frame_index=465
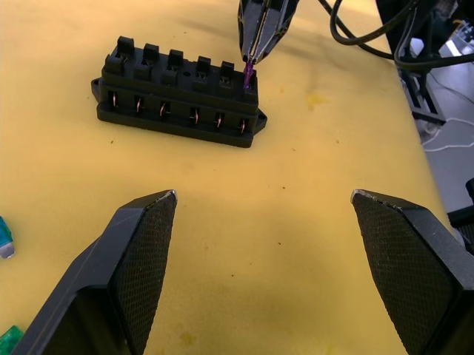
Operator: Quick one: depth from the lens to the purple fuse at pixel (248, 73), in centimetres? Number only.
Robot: 17.2
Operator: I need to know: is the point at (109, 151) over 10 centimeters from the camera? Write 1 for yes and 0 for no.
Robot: 1
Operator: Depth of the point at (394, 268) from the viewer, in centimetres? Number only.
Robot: 7.7
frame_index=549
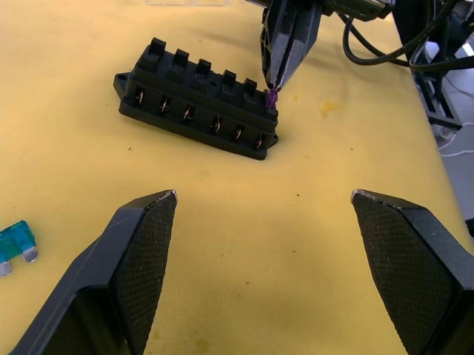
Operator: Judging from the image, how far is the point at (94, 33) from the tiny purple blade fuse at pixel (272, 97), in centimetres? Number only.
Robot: 13.8
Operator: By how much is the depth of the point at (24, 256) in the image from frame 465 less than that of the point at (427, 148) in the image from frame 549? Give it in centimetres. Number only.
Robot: 10.5
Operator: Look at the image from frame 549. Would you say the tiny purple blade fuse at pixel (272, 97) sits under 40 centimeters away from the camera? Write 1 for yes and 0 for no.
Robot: 1
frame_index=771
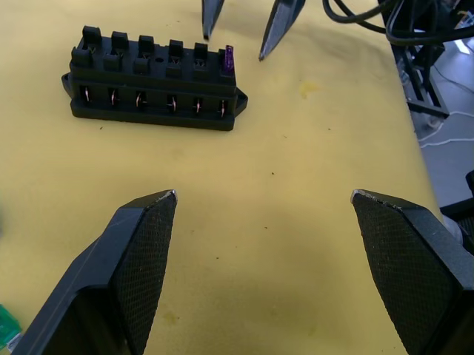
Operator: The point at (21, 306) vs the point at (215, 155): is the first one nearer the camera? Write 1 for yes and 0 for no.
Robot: 1
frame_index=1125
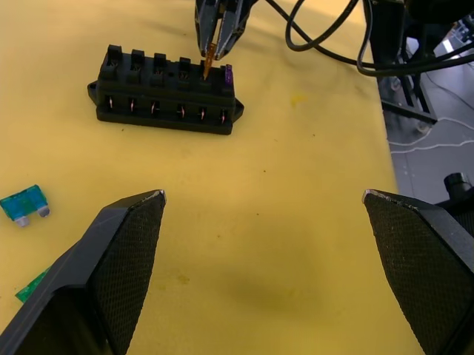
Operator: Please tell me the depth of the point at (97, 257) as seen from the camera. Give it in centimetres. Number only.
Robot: 6.1
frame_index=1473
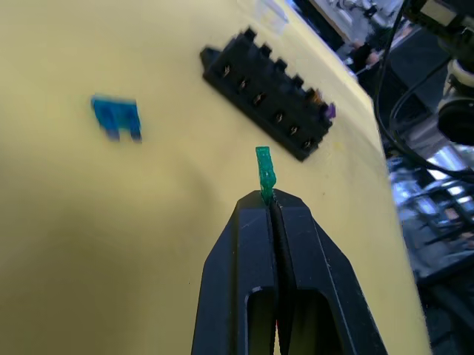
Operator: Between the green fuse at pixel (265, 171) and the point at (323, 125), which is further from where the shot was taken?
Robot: point at (323, 125)
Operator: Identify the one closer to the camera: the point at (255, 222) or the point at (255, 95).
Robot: point at (255, 222)
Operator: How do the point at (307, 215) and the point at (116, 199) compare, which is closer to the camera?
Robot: point at (307, 215)
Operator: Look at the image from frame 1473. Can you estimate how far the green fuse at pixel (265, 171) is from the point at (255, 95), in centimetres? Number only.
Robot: 11.4
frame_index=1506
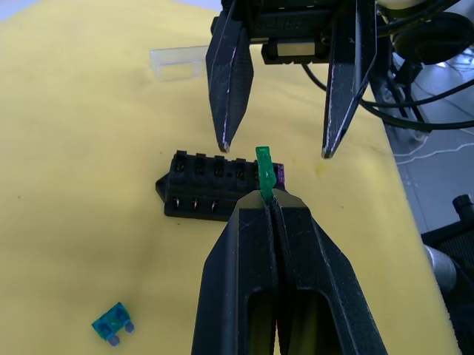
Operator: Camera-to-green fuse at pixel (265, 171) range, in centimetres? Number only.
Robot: 9.3
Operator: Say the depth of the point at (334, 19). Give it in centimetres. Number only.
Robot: 12.7
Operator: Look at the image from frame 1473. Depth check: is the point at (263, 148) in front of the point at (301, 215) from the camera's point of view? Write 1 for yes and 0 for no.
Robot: 0
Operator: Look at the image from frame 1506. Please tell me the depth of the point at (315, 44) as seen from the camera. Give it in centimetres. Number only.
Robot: 14.5
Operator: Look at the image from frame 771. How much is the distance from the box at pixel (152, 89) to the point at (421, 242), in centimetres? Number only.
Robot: 13.9
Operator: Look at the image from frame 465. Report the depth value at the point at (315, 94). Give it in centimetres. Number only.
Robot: 23.0
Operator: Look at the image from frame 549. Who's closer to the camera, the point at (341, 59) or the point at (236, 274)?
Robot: point at (236, 274)
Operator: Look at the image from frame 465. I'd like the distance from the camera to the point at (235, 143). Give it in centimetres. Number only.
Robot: 17.9
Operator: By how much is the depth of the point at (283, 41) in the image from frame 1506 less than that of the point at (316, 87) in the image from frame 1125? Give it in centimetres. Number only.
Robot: 13.2
